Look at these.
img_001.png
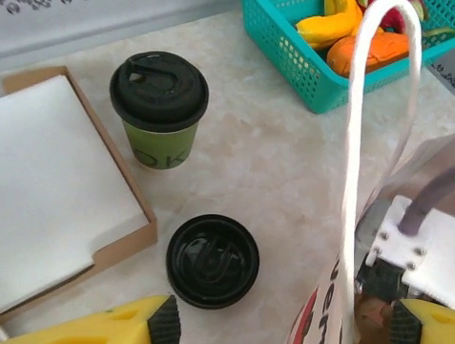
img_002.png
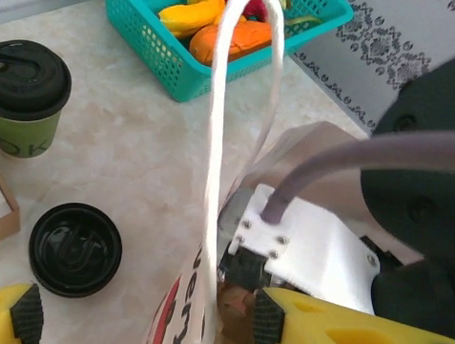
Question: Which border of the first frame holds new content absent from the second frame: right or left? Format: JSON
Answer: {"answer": "left"}

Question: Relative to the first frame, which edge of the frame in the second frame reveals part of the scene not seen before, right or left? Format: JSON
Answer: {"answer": "right"}

